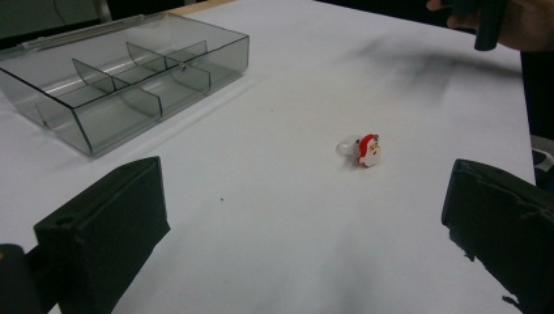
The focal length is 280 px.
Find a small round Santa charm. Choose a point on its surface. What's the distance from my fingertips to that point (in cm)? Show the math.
Where the fingertips would meet: at (301, 176), depth ≈ 11.4 cm
Small round Santa charm: at (358, 147), depth ≈ 21.0 cm
Ahead = object depth - fingertip depth = 21.0 - 11.4 = 9.6 cm
Right of the fingertips ≈ 5.1 cm
Down from the fingertips ≈ -1.5 cm
Distance = √(ahead² + right² + down²) = √(9.6² + 5.1² + (-1.5)²) = 11.0 cm
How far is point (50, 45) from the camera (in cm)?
25.0
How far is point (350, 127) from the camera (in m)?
0.259
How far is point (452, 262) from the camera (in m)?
0.164
